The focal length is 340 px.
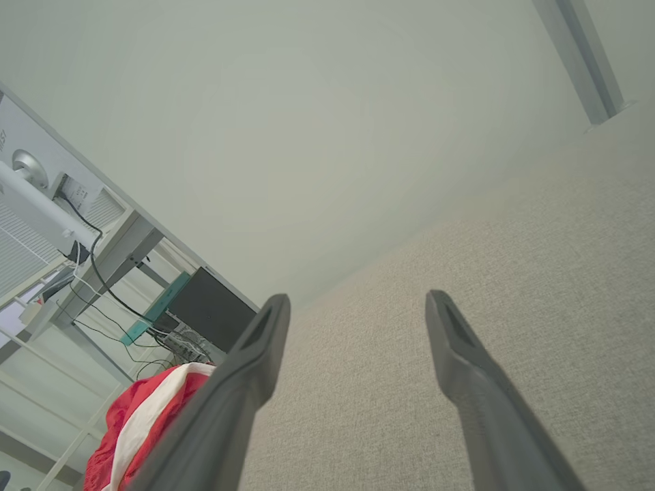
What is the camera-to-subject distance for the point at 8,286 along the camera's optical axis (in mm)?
2335

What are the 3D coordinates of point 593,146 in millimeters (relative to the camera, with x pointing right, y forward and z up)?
(290, 351, 109)

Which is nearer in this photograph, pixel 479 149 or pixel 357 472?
pixel 357 472

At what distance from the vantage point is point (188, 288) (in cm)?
179.2

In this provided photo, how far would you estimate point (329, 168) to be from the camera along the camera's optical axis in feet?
2.562

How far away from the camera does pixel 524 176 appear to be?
410mm

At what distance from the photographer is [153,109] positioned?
798 millimetres

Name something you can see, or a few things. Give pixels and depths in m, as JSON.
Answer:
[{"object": "garment", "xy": [142, 409], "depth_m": 0.470}]

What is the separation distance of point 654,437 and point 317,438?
25.0 centimetres

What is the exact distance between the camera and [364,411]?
11.19 inches

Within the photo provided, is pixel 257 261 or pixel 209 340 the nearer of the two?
pixel 257 261

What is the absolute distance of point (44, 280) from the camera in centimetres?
242.1

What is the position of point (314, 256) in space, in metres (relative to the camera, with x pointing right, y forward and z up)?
(-0.034, 0.914, -0.030)

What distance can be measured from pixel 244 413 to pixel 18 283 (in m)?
3.120

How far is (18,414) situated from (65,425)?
0.864 ft

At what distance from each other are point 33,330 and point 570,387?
6.278 ft

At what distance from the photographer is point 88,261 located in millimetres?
1162

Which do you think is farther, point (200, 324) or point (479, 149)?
point (200, 324)
